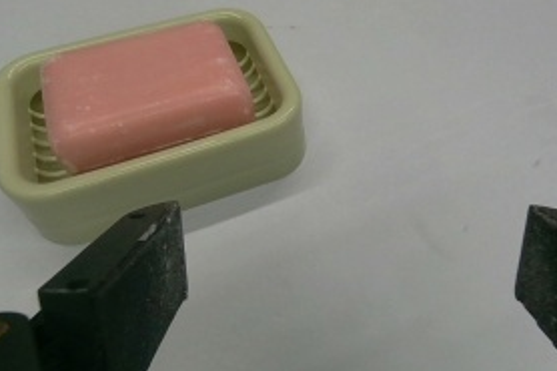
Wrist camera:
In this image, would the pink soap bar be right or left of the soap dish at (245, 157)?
Left.
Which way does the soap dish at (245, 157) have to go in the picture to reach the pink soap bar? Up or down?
Up.
